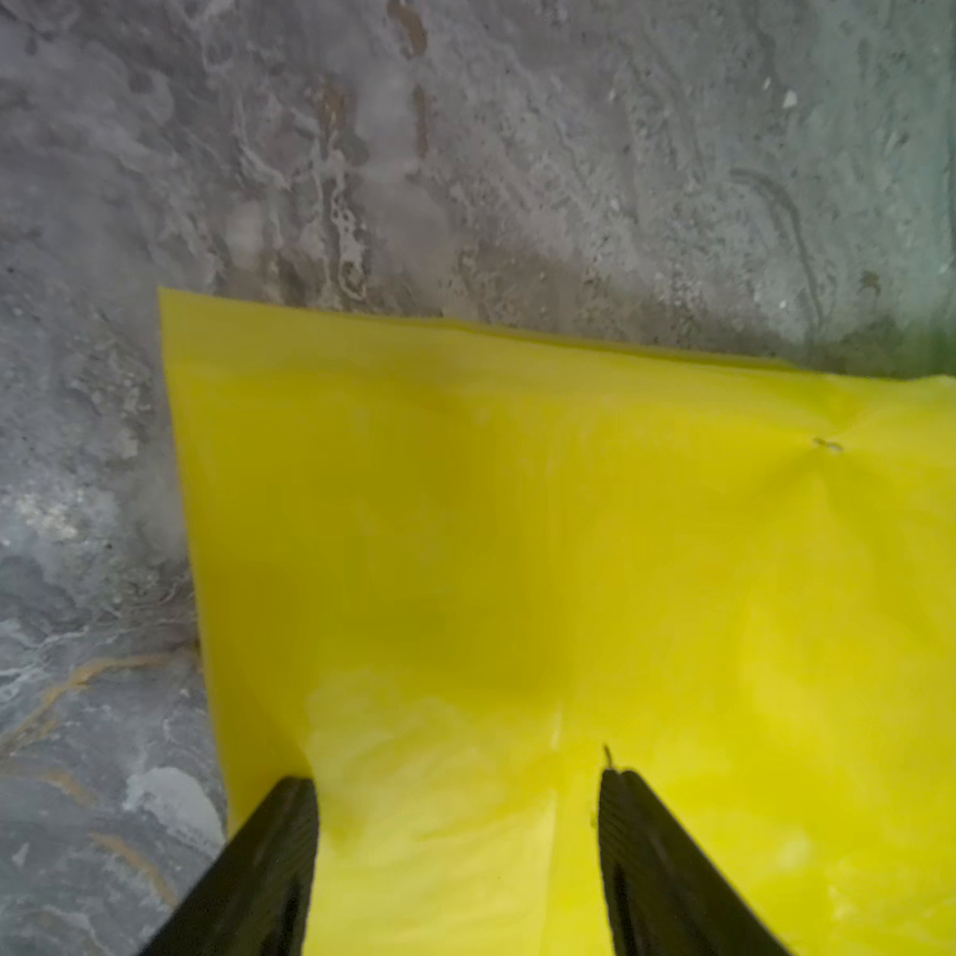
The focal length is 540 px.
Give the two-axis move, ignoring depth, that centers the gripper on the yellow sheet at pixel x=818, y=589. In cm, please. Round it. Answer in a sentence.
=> For the TCP to aim directly at the yellow sheet at pixel x=818, y=589, the required in-plane correction is 9 cm to the right and 0 cm up.
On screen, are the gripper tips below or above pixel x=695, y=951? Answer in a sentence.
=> In the photo, the gripper tips are above pixel x=695, y=951.
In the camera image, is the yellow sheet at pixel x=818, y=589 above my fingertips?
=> Yes.
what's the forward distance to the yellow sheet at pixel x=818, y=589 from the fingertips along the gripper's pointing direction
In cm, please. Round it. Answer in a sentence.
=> In the gripper's forward direction, the gap from the tips to the yellow sheet at pixel x=818, y=589 measures 5 cm.
